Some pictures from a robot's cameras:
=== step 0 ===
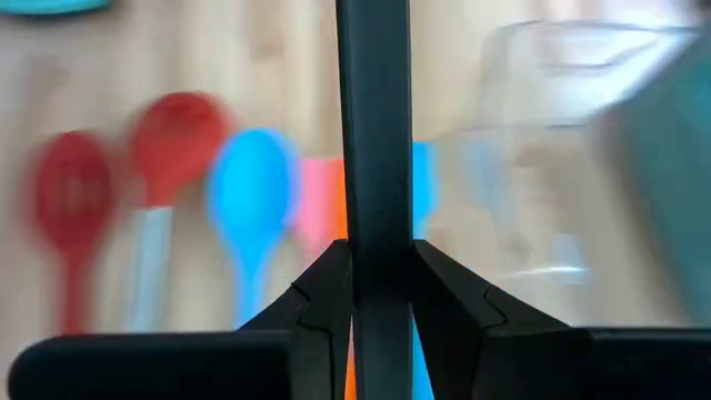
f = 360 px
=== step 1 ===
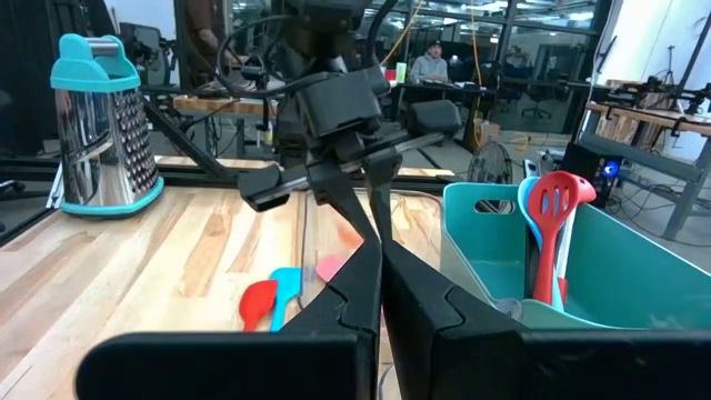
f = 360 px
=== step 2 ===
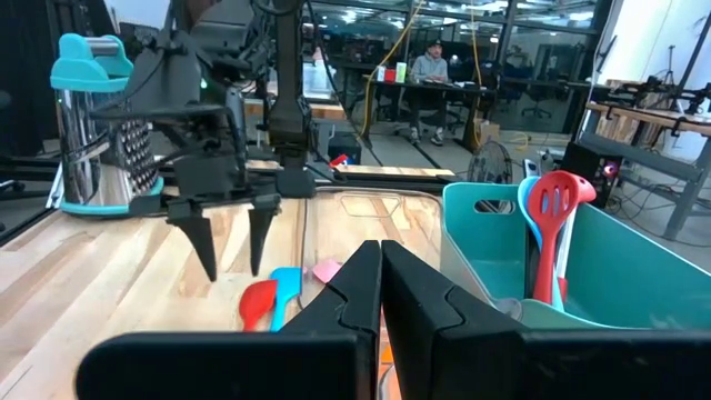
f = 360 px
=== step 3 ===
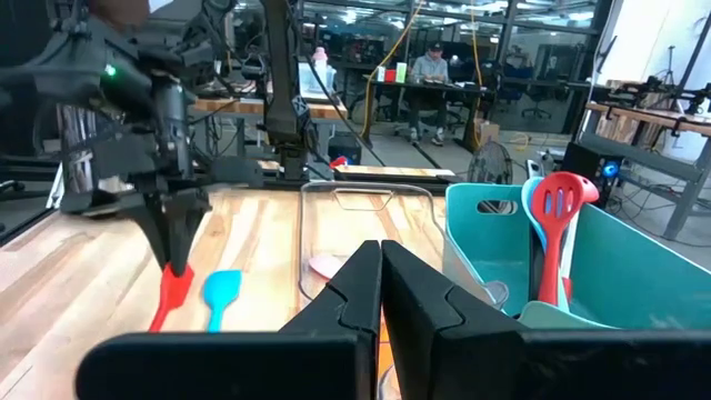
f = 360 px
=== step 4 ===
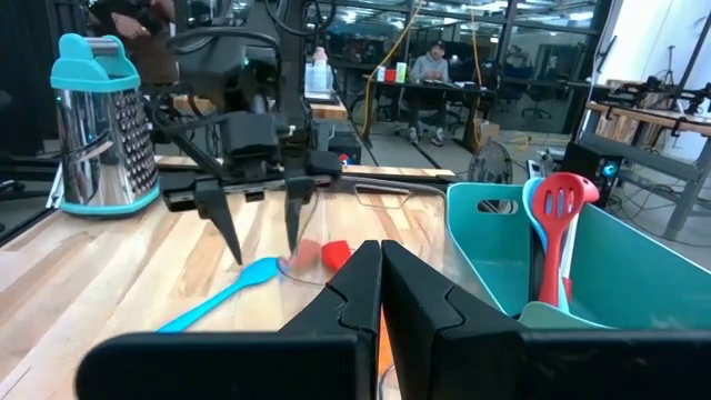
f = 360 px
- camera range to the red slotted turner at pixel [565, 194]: 0.422 meters
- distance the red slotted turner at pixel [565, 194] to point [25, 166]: 0.909 meters
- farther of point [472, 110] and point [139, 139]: point [472, 110]
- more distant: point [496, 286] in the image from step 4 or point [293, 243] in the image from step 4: point [496, 286] in the image from step 4
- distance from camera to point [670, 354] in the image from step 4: 0.035 meters
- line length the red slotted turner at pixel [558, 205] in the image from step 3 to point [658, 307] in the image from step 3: 0.135 meters
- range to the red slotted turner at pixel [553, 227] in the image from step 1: 0.402 meters
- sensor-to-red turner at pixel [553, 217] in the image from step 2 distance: 0.411 meters
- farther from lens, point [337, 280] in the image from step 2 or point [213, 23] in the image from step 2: point [213, 23] in the image from step 2
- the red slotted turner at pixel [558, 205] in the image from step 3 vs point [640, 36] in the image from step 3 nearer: the red slotted turner at pixel [558, 205] in the image from step 3
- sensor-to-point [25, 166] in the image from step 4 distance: 0.675 meters
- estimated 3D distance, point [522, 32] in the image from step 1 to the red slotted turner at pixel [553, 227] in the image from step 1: 4.454 meters
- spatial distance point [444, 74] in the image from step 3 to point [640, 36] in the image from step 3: 1.881 meters
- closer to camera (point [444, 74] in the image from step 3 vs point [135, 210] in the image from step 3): point [135, 210] in the image from step 3
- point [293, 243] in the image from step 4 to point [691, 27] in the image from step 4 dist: 4.426 meters
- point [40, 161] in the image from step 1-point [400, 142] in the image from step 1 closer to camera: point [400, 142] in the image from step 1
